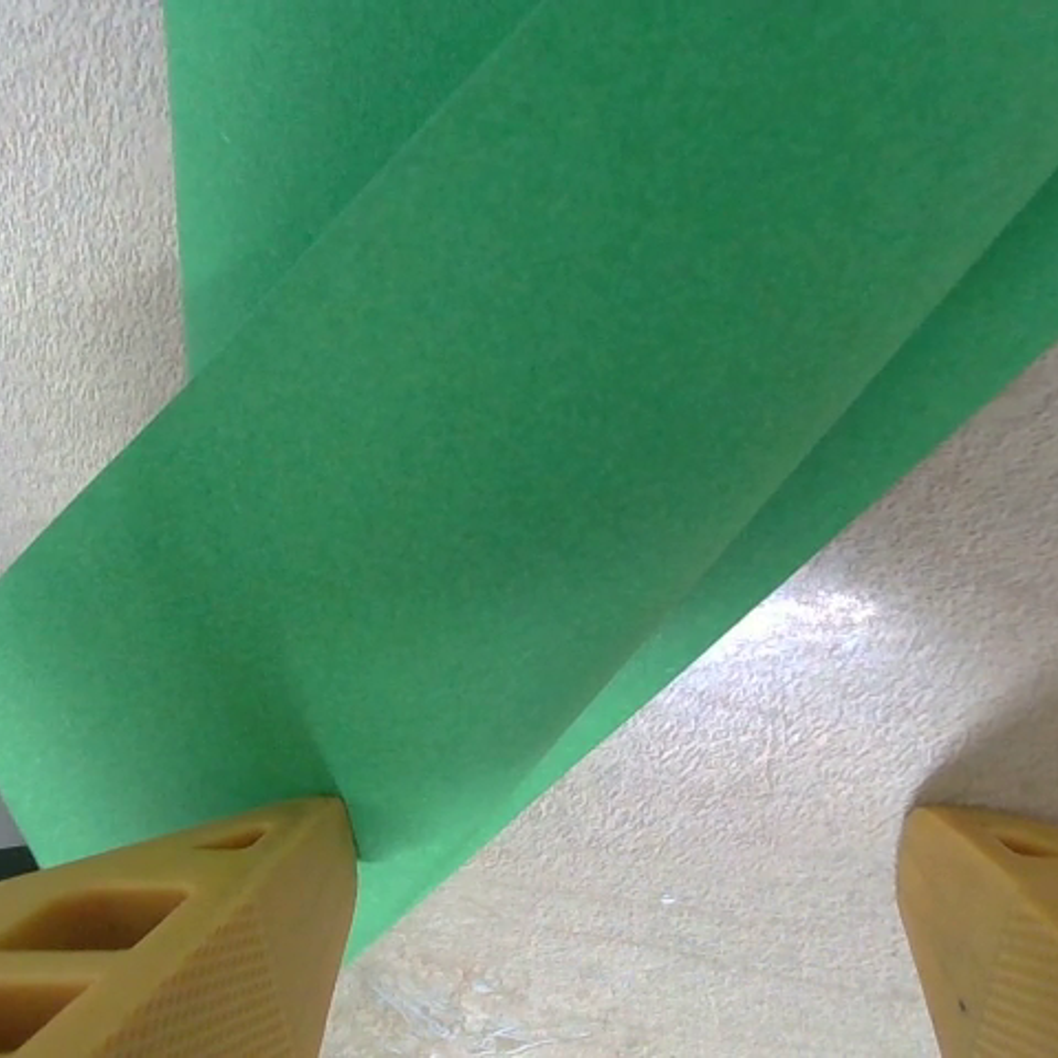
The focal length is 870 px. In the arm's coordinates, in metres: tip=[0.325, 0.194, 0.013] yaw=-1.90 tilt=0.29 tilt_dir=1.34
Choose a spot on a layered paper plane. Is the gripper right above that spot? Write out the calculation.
Layered paper plane: at (594, 375)
Where the gripper would land: (652, 796)
Gap right in the picture ≈ -0.003 m
Gap up in the picture ≈ 0.052 m
Picture right, in the arm's axes = (cos(yaw), sin(yaw)) = (cos(-1.90), sin(-1.90)) = (-0.323, -0.946)
Picture up, in the arm's axes = (-sin(yaw), cos(yaw)) = (0.946, -0.323)
Move = gap right * picture right + gap up * picture up = -0.003 * (-0.323, -0.946) + 0.052 * (0.946, -0.323) = (0.050, -0.014) m
New position = tip + move = (0.325, 0.194) + (0.050, -0.014) = (0.375, 0.180) m
Distance to move = sqrt(0.050^2 + (-0.014)^2) = 0.052 m
Lined up (within 0.02 m)? 0.052 >= 0.02, so no
